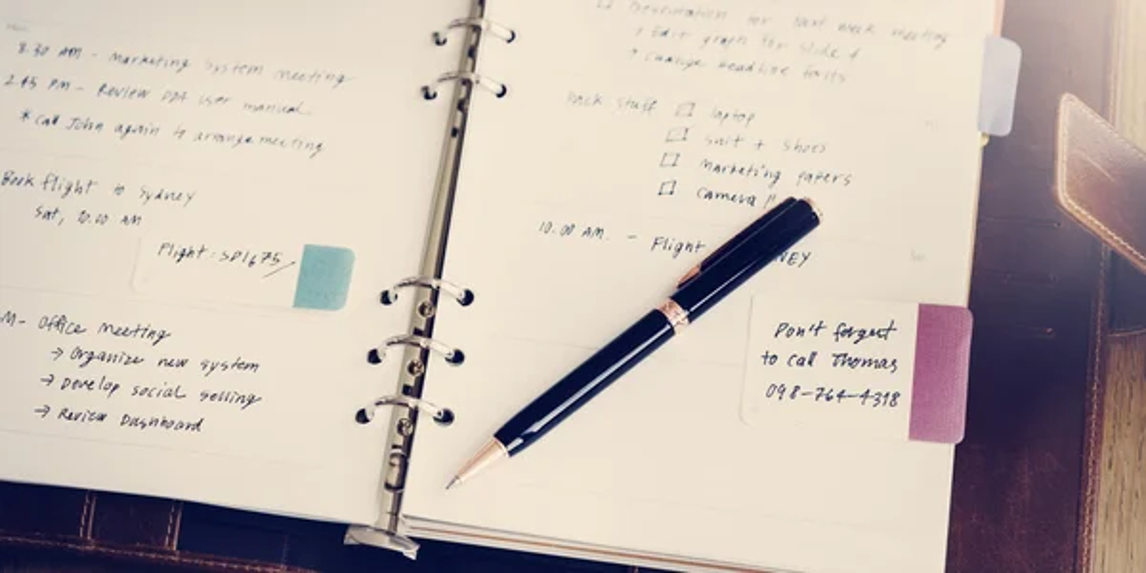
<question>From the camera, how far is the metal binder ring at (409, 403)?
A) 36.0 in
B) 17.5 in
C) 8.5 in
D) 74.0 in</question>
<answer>B</answer>
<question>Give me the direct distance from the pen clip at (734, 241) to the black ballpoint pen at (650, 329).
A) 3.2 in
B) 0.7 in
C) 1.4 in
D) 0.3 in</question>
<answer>C</answer>
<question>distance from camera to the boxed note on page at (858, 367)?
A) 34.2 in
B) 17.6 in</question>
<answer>B</answer>
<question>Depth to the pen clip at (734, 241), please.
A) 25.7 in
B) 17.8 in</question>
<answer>B</answer>
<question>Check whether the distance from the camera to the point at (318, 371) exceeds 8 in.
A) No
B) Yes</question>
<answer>B</answer>
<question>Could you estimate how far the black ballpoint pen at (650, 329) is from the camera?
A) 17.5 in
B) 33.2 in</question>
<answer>A</answer>
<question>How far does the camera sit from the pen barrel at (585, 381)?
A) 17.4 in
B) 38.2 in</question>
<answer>A</answer>
